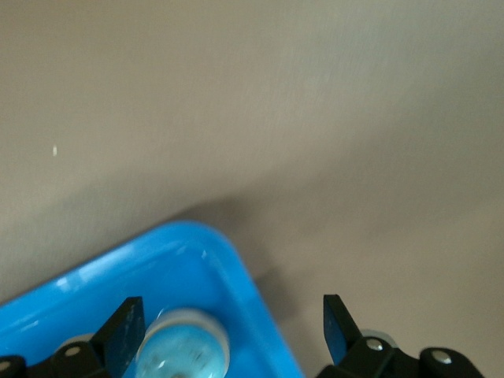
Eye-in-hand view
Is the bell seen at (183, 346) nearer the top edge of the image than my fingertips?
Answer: No.
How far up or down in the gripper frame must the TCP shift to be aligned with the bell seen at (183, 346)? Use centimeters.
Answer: 4.4 cm down.
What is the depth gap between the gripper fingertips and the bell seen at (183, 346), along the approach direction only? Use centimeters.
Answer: ~2.5 cm.
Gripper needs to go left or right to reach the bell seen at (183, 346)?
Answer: Left.
